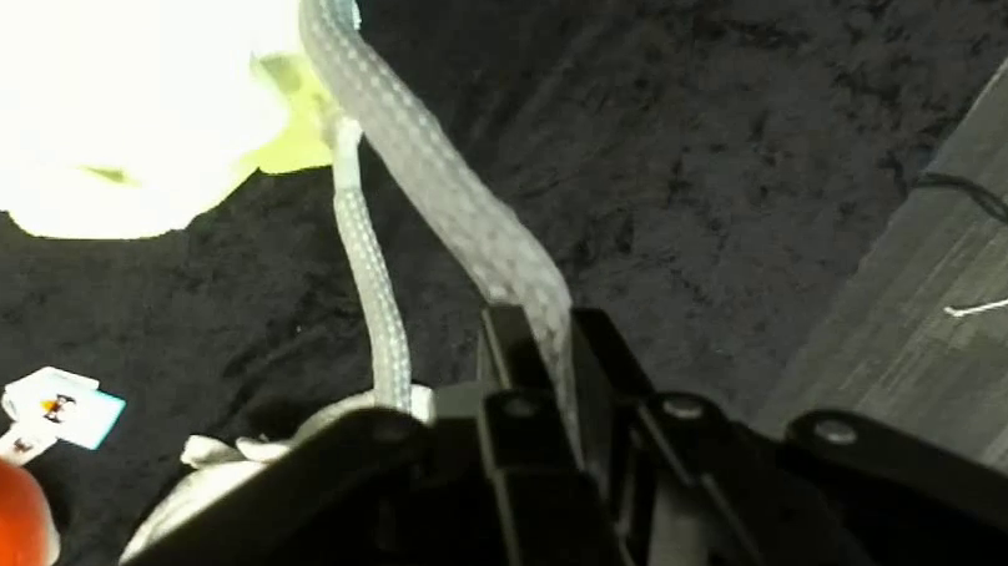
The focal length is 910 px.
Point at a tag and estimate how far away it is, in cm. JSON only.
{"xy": [55, 403], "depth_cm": 45.2}
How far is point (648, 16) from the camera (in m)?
0.425
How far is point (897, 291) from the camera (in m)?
1.588
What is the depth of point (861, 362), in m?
1.638
